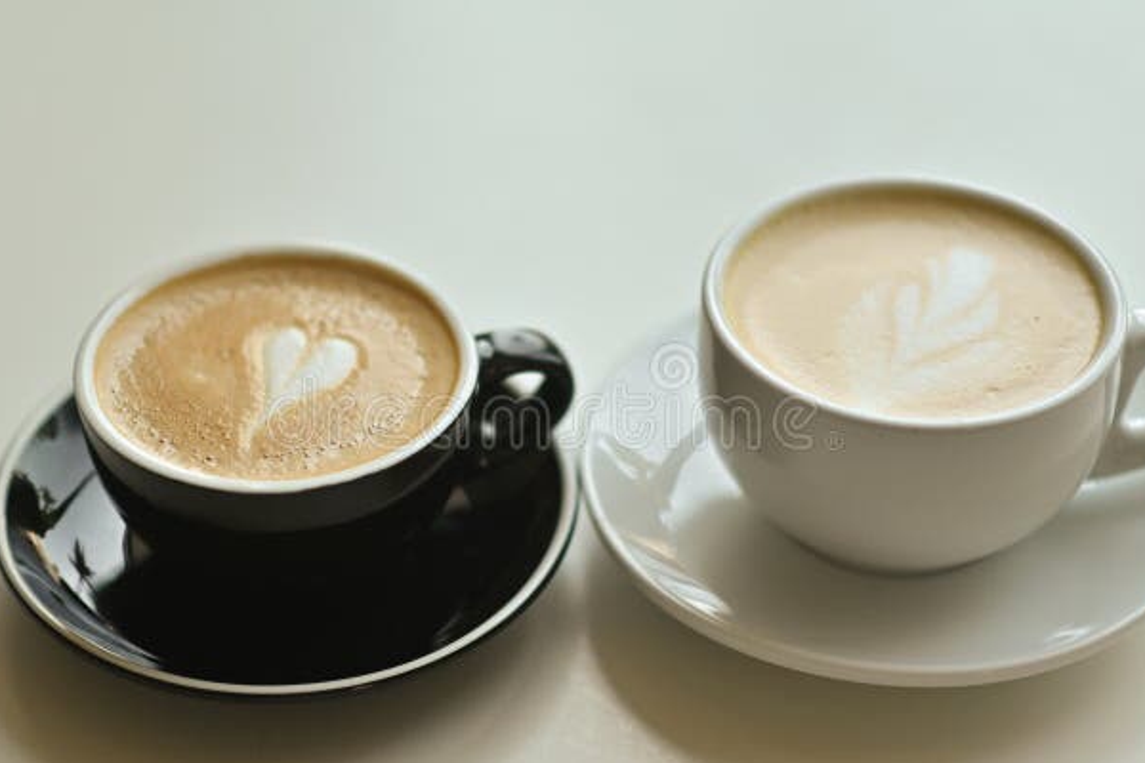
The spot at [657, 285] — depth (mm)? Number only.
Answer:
750
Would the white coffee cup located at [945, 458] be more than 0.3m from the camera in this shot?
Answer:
yes
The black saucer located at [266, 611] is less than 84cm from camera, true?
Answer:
yes
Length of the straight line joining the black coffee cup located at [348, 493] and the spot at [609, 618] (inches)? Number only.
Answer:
3.3
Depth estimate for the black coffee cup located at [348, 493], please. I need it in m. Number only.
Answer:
0.577
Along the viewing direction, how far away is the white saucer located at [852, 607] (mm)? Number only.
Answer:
599
